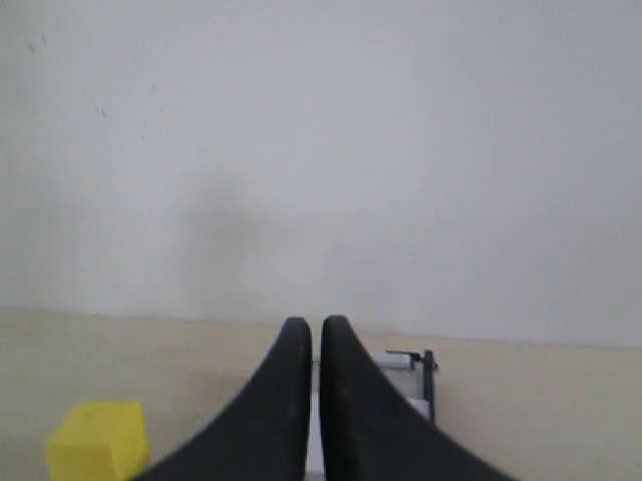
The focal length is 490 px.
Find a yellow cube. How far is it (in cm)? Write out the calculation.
Pixel: (98, 445)
Edge pixels: (46, 443), (147, 440)
Size in pixels = √((147 - 46)² + (443 - 440)²) = 101 px
True size ≈ 8.8 cm
Depth = focal length × true size / size in pixels = 490 × 8.8 / 101 = 42.7 cm
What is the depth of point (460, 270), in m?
0.664
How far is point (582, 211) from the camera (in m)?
0.608
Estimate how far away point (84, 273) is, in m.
0.818
